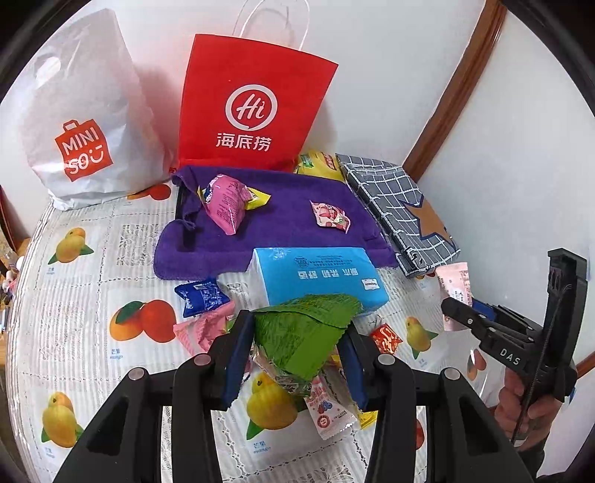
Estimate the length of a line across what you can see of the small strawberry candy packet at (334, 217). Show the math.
Physical size ≈ 7.2 cm
Endpoints: (313, 212), (350, 222)
Size in pixels = √((350 − 313)² + (222 − 212)²) = 38 px
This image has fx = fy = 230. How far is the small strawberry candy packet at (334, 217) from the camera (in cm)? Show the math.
Depth = focal length × physical size / size in pixels = 230 × 7.2 / 38 = 43.6 cm
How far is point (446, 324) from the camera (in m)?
0.196
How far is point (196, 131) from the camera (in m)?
0.309
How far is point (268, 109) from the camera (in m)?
0.316
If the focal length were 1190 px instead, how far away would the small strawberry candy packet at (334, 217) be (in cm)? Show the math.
Depth = focal length × physical size / size in pixels = 1190 × 7.2 / 38 = 225.5 cm
